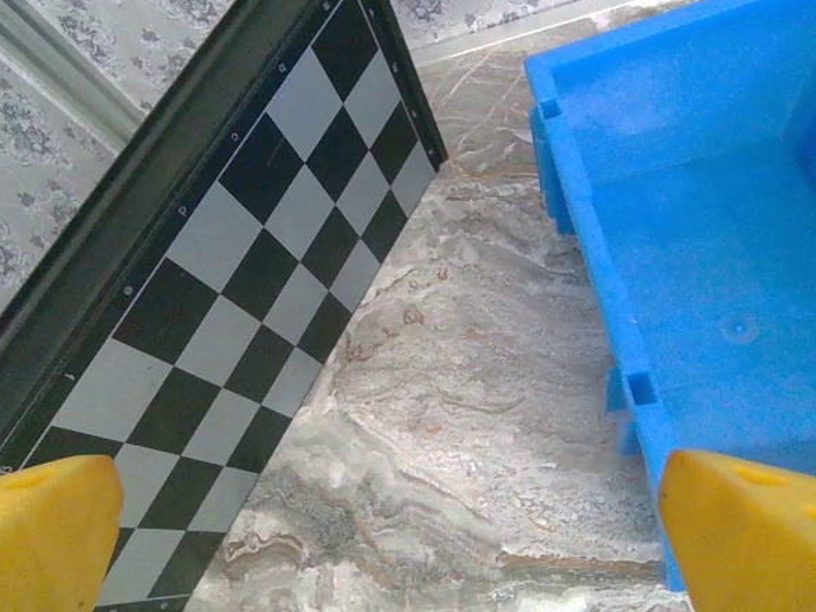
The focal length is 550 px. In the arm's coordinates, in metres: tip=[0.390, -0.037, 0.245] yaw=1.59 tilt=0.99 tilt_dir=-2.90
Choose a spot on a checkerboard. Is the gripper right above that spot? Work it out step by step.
Checkerboard: pixel (188, 389)
Where the gripper would land: (526, 550)
Gap right in the image ≈ -0.144 m
Gap up in the image ≈ 0.068 m
Image right, in the arm's axes = (cos(yaw), sin(yaw)) = (cos(1.59), sin(1.59)) = (-0.019, 1.000)
Image up, in the arm's axes = (-sin(yaw), cos(yaw)) = (-1.000, -0.019)
Move = gap right × image right + gap up × image up = -0.144 × (-0.019, 1.000) + 0.068 × (-1.000, -0.019) = (-0.065, -0.145) m
New position = tip + move = (0.390, -0.037) + (-0.065, -0.145) = (0.325, -0.182) m
Distance to move = √((-0.065)² + (-0.145)²) = 0.159 m
Lined up (within 0.02 m)? 0.159 ≥ 0.02, so no
